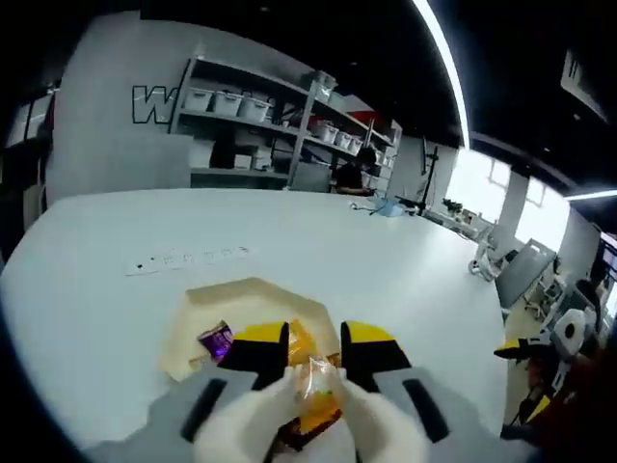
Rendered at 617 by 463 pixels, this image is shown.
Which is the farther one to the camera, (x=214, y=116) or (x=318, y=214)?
(x=214, y=116)

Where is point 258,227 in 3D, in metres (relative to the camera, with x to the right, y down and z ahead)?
(-0.153, -0.015, 0.569)

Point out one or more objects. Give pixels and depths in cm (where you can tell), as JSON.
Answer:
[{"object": "purple packet", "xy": [214, 340], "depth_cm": 18.1}, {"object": "beige container", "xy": [234, 298], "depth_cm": 26.2}, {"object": "orange wrapped snack", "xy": [315, 388]}]

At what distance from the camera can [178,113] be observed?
1.228 metres

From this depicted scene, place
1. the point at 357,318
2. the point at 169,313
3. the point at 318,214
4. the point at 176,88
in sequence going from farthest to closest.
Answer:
the point at 176,88
the point at 318,214
the point at 357,318
the point at 169,313

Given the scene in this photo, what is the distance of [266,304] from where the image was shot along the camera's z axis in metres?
0.275

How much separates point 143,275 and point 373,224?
2.893ft

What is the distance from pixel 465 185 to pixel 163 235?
5.831 metres

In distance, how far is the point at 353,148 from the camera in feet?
10.139

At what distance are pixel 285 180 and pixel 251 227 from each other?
2.370 m

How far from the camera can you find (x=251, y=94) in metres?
2.123

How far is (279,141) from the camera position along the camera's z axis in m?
2.730

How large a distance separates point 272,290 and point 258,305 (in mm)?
29

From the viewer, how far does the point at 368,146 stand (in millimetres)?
3426

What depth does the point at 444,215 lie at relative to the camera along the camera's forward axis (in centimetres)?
275.3

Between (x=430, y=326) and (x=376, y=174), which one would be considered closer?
(x=430, y=326)

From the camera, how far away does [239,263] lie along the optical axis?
0.372 metres

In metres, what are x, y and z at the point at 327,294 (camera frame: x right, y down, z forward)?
(0.027, 0.110, 0.348)
